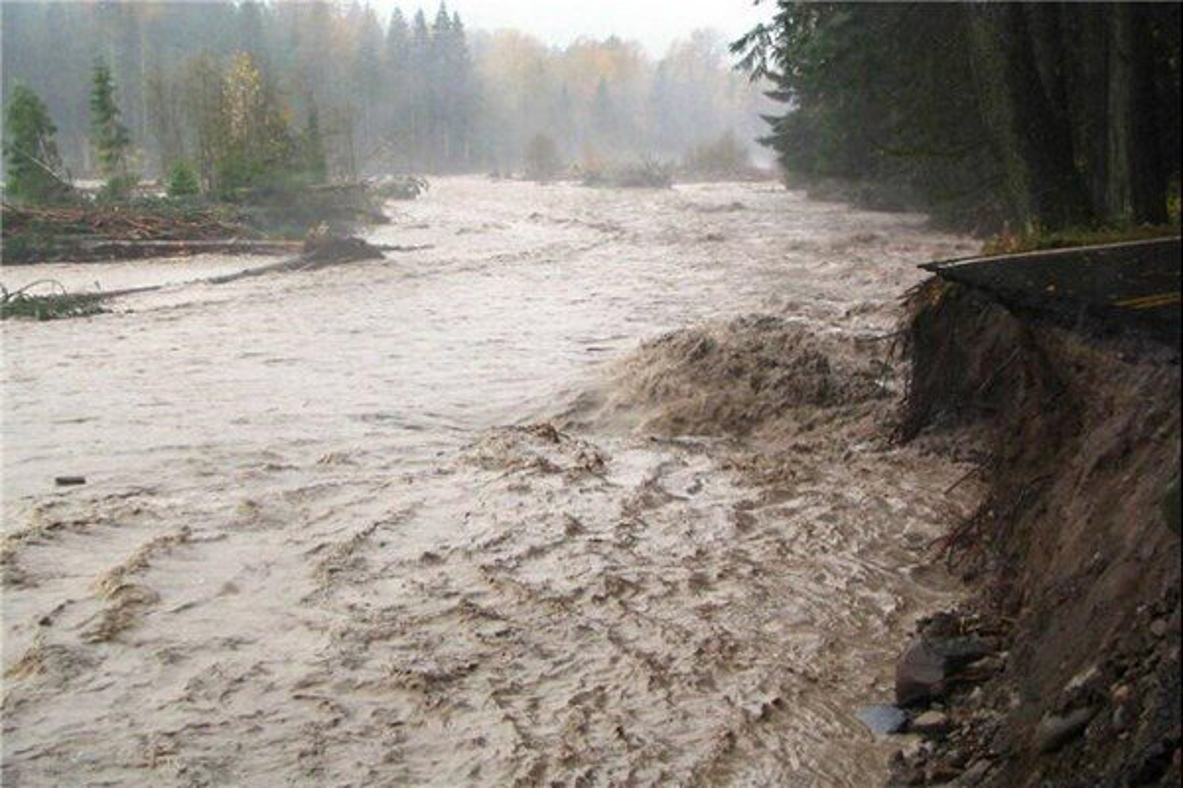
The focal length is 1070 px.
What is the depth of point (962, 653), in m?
4.096
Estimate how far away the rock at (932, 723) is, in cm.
389.6
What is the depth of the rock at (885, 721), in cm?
414.1
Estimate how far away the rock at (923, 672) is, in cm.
414.1
